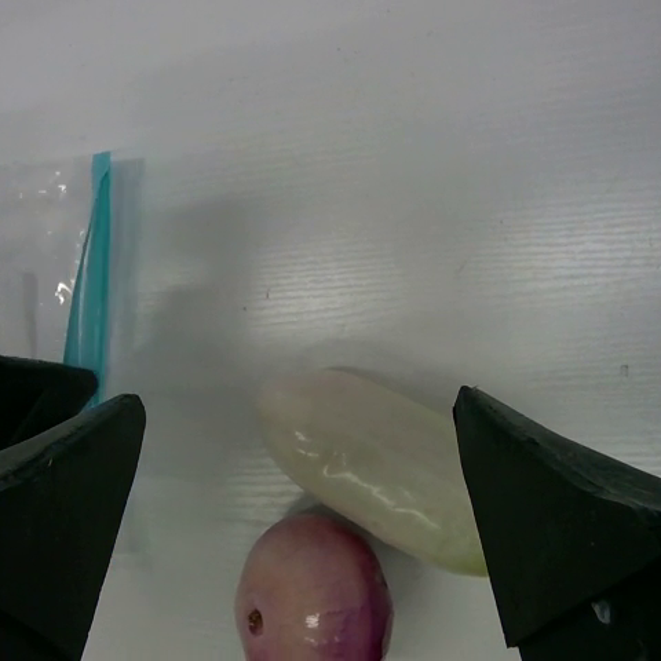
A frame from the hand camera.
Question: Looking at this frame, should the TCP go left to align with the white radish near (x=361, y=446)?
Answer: no

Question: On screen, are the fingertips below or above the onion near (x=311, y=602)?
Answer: above

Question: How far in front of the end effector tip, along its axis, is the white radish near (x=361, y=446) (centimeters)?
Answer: 2.3

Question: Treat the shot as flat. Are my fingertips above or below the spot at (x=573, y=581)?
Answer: above

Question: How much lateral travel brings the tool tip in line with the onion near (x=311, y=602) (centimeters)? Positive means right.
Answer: 0.3

